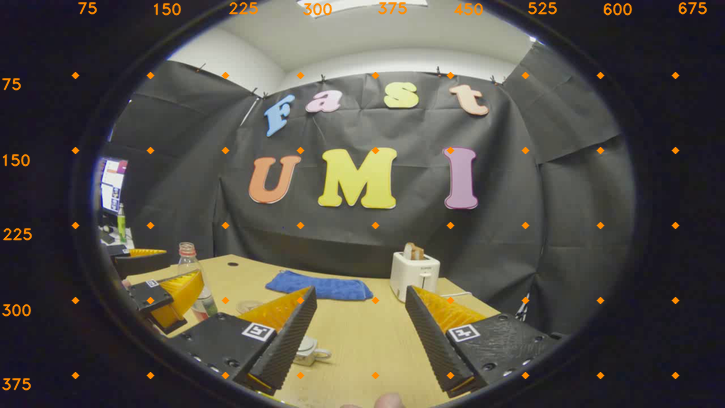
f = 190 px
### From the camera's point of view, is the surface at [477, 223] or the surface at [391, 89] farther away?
The farther one is the surface at [391, 89].

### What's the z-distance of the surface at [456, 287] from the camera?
The camera is 60.9cm from the surface at [456, 287].

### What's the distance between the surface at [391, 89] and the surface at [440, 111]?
Straight line: 35.1cm.

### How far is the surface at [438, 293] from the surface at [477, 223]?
Somewhere around 36.9cm.

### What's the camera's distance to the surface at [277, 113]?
Approximately 102.5cm.

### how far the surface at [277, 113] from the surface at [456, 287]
Roughly 158.4cm in a straight line.

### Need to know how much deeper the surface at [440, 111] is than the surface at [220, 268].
Looks like 20.5cm.

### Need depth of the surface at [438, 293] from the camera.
Maybe 56.8cm.

